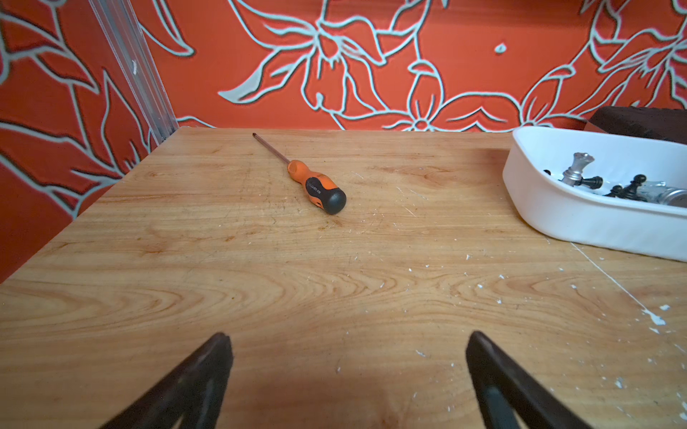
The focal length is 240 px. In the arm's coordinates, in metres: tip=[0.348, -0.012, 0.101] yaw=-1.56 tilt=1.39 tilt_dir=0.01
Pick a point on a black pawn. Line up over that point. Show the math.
Black pawn: at (628, 191)
Spot straight below the gripper: (344, 415)
Error right in the picture ≈ 0.372 m
Error up in the picture ≈ 0.220 m
Picture right, in the arm's axes = (cos(yaw), sin(yaw)) = (cos(-1.56), sin(-1.56)) = (0.011, -1.000)
Picture up, in the arm's axes = (-sin(yaw), cos(yaw)) = (1.000, 0.011)
Move = error right × picture right + error up × picture up = 0.372 × (0.011, -1.000) + 0.220 × (1.000, 0.011) = (0.224, -0.370) m
Goal = tip + move = (0.348, -0.012) + (0.224, -0.370) = (0.572, -0.382) m
Distance to move = √(0.224² + (-0.370)²) = 0.433 m
Lined up already (within 0.02 m)? 0.433 ≥ 0.02, so no
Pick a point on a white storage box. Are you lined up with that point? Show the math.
White storage box: at (571, 213)
Spot straight below the gripper: (344, 415)
Error right in the picture ≈ 0.223 m
Error up in the picture ≈ 0.142 m
Picture right, in the arm's axes = (cos(yaw), sin(yaw)) = (cos(-1.56), sin(-1.56)) = (0.011, -1.000)
Picture up, in the arm's axes = (-sin(yaw), cos(yaw)) = (1.000, 0.011)
Move = error right × picture right + error up × picture up = 0.223 × (0.011, -1.000) + 0.142 × (1.000, 0.011) = (0.144, -0.221) m
Goal = tip + move = (0.348, -0.012) + (0.144, -0.221) = (0.492, -0.233) m
Distance to move = √(0.144² + (-0.221)²) = 0.264 m
Lined up (within 0.02 m)? 0.264 ≥ 0.02, so no
